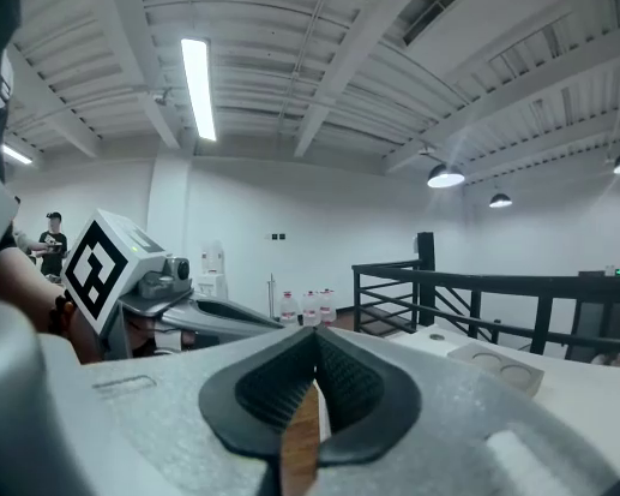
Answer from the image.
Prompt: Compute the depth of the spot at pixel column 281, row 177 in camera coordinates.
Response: Its depth is about 276.8 centimetres.

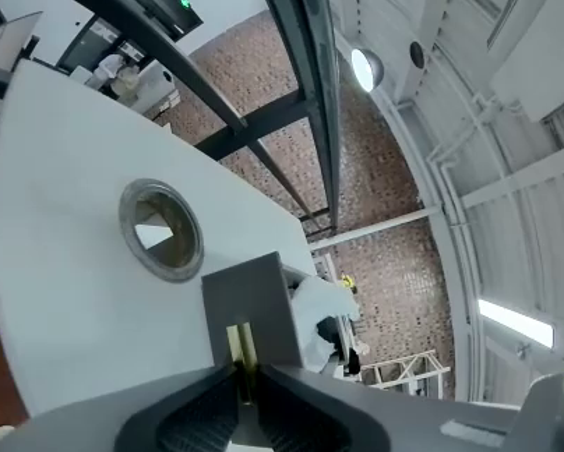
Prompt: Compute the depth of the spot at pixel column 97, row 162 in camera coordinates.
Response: Its depth is about 11.0 centimetres.

